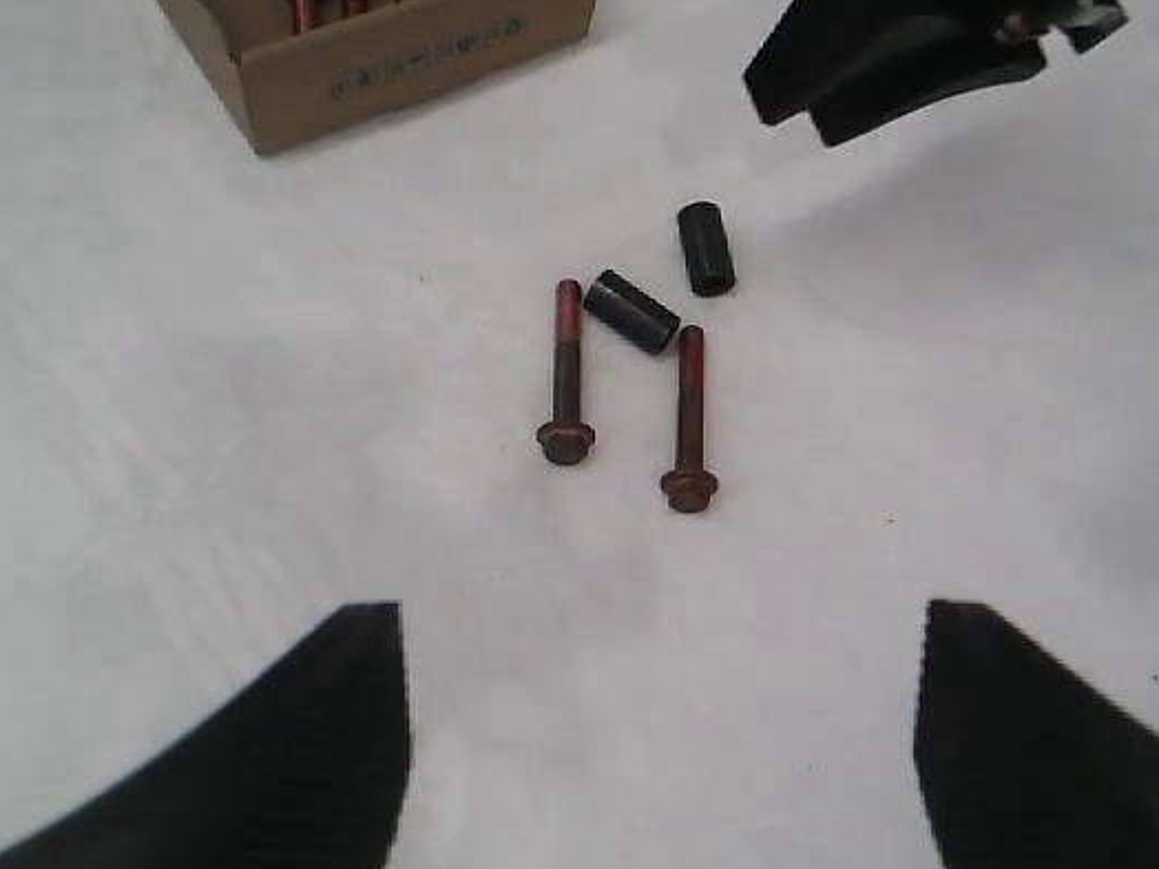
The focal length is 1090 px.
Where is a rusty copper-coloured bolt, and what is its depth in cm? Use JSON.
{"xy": [686, 485], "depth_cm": 36.1}
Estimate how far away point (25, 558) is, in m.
0.327
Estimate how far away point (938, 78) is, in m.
0.306
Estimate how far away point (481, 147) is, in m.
0.423
